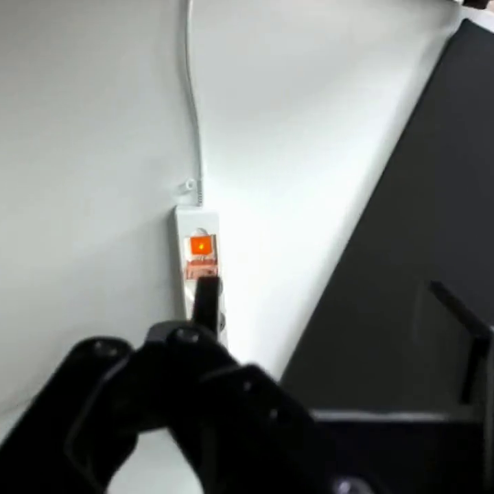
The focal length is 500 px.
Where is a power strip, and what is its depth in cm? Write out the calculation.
Location: (197, 221)
Edges: (179, 277), (222, 274)
Size in pixels = sqrt((222 - 179)^2 + (277 - 274)^2) = 43 px
Physical size: about 4.7 cm
Depth = focal length * physical size / size in pixels = 500 * 4.7 / 43 = 54.7 cm
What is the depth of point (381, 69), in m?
0.51
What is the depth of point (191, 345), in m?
0.12
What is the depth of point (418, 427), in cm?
9.5
